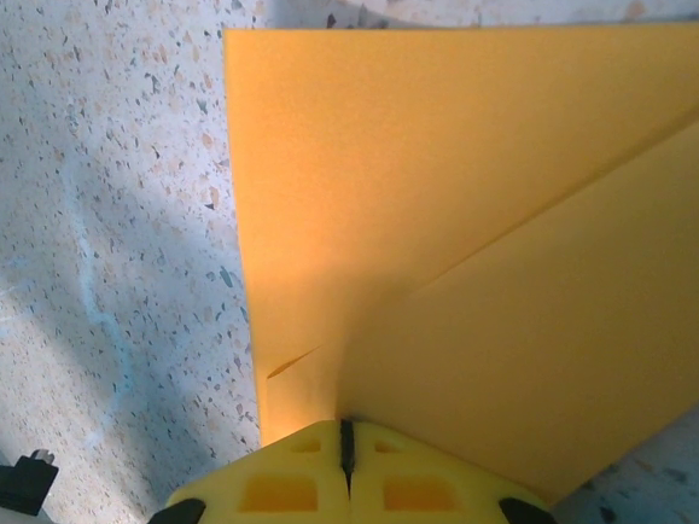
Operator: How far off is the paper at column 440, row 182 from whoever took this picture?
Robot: about 2.5 inches
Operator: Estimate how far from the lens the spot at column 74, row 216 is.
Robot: about 5.9 inches
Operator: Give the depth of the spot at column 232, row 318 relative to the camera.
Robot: about 4.3 inches
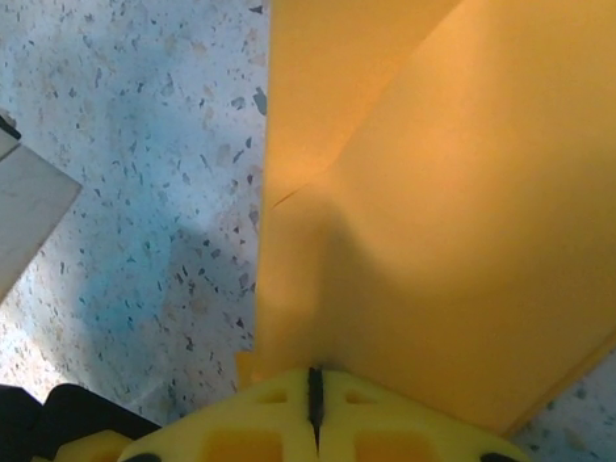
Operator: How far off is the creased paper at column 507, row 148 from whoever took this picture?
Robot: about 2.5 inches
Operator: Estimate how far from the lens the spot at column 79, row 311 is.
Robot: about 6.0 inches
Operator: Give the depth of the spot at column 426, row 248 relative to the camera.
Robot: about 2.9 inches
